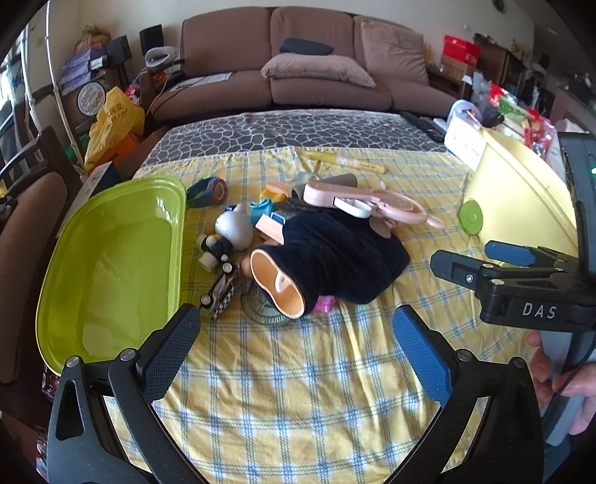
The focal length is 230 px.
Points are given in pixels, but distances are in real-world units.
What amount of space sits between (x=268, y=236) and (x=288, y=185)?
0.11 metres

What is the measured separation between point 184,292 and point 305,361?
14.4 centimetres

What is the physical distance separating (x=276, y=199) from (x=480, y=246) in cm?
31.6

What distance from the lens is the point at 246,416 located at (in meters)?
0.15

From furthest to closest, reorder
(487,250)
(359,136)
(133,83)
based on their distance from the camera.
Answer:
1. (133,83)
2. (359,136)
3. (487,250)

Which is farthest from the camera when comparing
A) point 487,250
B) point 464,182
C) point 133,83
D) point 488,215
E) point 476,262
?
point 133,83

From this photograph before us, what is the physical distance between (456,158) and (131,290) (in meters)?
0.70

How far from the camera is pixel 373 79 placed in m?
1.12

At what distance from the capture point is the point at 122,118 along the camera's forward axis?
2.185 feet

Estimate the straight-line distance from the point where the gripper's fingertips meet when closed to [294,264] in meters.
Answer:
0.03

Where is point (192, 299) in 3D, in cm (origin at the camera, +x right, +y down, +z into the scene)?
(-11.0, 6.2, 22.0)

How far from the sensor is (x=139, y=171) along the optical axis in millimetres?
381

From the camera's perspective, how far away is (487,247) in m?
0.17

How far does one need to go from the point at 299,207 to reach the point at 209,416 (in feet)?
0.74

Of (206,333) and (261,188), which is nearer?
(206,333)

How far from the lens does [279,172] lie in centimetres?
36.4

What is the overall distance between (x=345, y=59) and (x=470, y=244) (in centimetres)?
109.7

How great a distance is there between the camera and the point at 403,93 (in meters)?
1.01

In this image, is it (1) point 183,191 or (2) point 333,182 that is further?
(2) point 333,182

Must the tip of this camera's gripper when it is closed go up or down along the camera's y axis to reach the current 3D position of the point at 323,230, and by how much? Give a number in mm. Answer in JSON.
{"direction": "up", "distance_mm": 44}

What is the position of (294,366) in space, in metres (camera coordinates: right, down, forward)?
(-0.001, 0.111, 0.182)

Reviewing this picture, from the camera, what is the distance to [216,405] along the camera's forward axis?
0.15 metres

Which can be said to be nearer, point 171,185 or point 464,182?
point 171,185

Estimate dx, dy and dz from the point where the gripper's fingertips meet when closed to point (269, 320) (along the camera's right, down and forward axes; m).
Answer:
(-0.026, 0.042, 0.078)

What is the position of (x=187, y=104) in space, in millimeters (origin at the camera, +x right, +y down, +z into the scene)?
(-510, -638, 853)

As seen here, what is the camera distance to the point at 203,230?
283mm

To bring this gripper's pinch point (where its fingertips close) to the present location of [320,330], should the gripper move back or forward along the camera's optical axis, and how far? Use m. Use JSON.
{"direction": "forward", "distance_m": 0.072}
